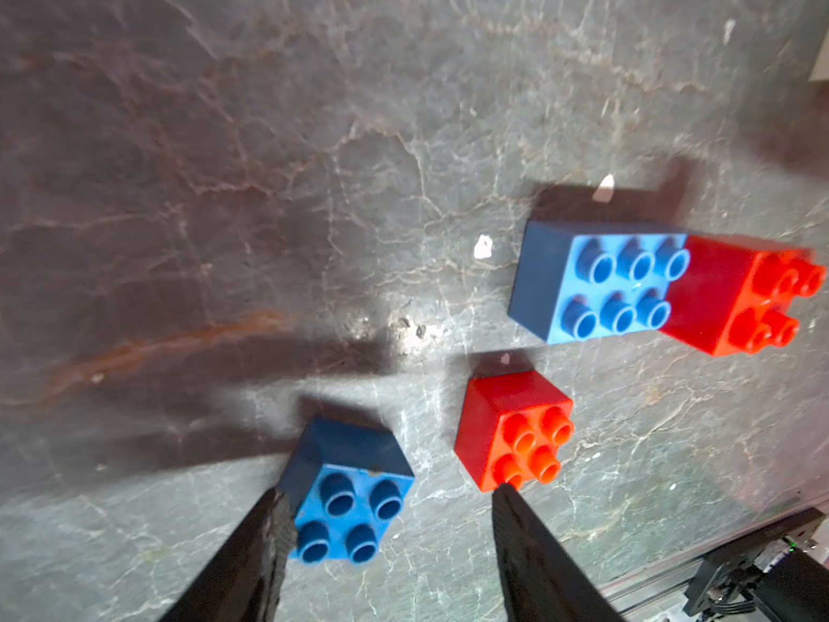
How far ahead, along the approach direction, is the loose red square near <515, 432> from the gripper fingers? Roughly is fine. Don't use digits. Two centimetres
How far from the tips of my gripper is the square red brick near <750, 293>? Roughly is fine. Don't use digits. Twelve centimetres
quick check: the loose red square near <515, 432> left or right of the tool tip Right
Where is the square blue brick near <347, 514> left-right relative to the gripper fingers, and how far? Roughly is fine. Don't use digits. Left one centimetre
how far in front of the tool tip is the long blue lego brick near <594, 286>, along the approach
Roughly is fine. Don't use digits. Three centimetres
For alignment with the long blue lego brick near <594, 286>, how much vertical motion in the tool frame does the gripper need? Roughly is fine. Don't use digits. Up four centimetres
